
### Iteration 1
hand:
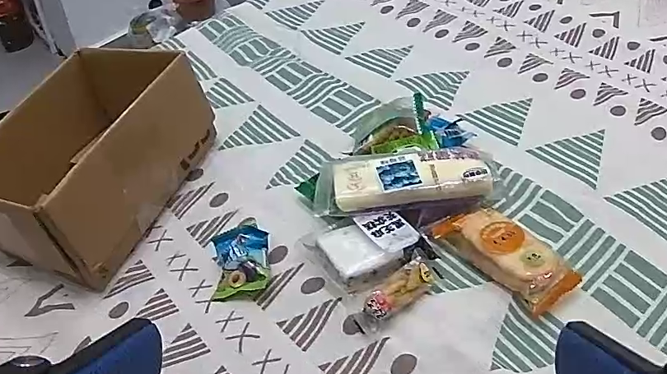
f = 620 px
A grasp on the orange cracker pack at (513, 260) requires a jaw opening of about 4.1 cm.

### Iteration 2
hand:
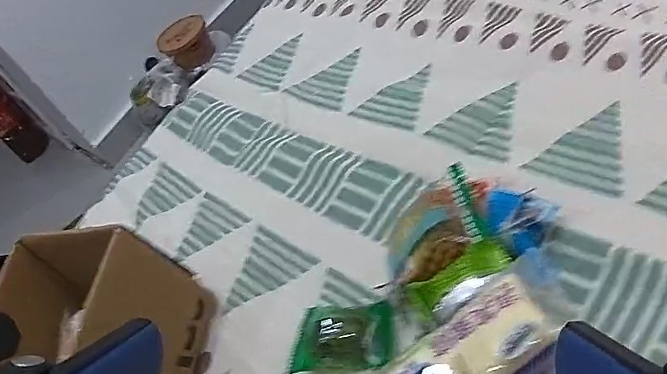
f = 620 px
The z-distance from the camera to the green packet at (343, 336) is 32.4 cm.
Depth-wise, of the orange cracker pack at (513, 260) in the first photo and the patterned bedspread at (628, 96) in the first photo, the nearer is the orange cracker pack.
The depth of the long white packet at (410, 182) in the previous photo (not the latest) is 42.9 cm.
